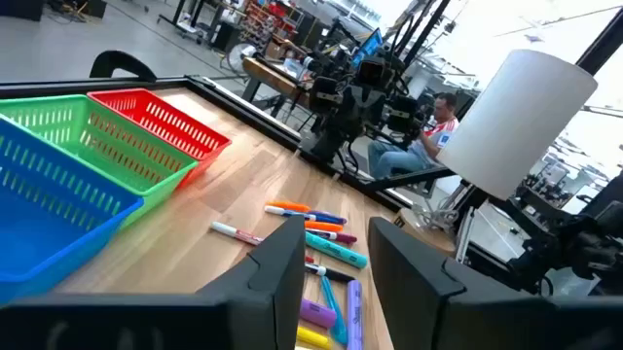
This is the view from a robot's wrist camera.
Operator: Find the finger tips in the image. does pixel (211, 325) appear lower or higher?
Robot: In the image, pixel (211, 325) appears lower than the finger tips.
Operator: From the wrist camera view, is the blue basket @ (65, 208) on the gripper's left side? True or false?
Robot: True
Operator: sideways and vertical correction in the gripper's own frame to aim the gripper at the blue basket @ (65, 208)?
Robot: Shift 22.4 centimetres left and 6.1 centimetres down.
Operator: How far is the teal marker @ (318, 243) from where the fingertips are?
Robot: Close to 34.6 centimetres.
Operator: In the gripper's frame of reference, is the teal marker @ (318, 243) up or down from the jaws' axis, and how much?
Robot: It's 18.5 centimetres down.
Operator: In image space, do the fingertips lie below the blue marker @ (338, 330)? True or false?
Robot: False.
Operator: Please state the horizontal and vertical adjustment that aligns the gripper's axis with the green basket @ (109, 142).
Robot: Shift 24.9 centimetres left and 3.0 centimetres down.
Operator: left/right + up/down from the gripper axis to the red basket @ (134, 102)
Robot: Correction is 26.8 centimetres left and 0.4 centimetres up.
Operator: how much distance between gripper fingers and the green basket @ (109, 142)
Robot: About 36.1 centimetres from the green basket @ (109, 142).
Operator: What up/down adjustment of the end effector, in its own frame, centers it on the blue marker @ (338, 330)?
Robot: That's 20.6 centimetres down, gripper frame.
